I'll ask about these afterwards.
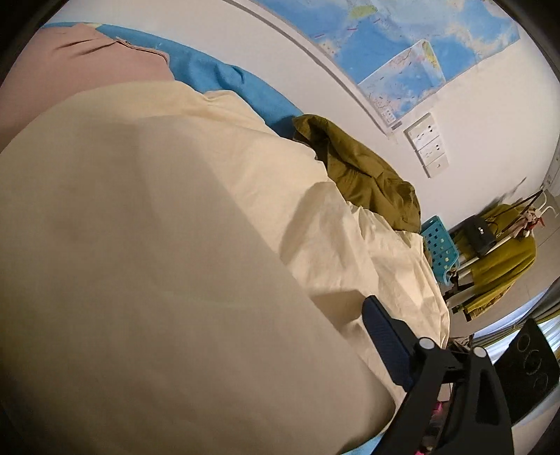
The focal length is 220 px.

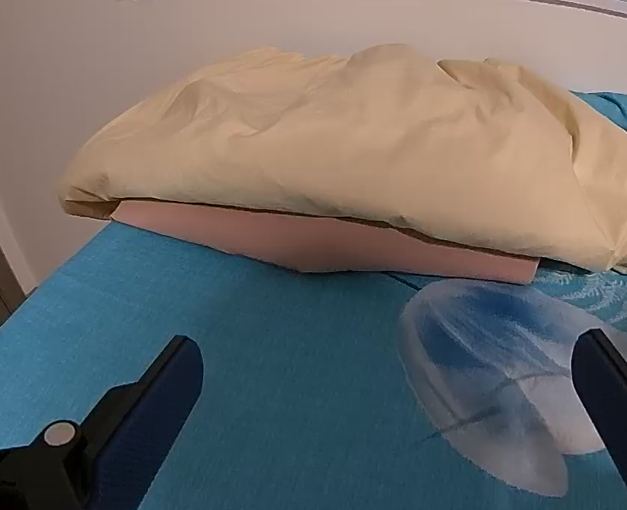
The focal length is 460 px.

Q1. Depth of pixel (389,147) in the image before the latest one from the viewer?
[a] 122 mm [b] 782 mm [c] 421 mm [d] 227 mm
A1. c

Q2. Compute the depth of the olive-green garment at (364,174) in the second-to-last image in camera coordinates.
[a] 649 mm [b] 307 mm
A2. b

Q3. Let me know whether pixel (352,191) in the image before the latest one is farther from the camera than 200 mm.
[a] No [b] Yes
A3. b

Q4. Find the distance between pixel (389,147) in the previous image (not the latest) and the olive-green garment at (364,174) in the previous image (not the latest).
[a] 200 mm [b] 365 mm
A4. a

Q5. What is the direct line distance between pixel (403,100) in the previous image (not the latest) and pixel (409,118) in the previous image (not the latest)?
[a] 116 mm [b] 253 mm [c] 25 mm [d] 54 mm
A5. d

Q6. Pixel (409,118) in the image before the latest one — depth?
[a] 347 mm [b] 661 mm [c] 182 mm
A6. a

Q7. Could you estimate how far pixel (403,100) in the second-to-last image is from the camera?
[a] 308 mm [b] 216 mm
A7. a

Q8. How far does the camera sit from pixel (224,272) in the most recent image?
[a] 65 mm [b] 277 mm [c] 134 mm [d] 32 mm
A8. b

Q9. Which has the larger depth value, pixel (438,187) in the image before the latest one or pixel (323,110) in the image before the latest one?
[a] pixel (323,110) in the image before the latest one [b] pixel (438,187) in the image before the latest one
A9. b

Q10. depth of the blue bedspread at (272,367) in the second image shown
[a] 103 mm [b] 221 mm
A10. b

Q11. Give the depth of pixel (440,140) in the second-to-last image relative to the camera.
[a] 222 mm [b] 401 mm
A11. b

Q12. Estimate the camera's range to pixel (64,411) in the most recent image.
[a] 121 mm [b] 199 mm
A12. b

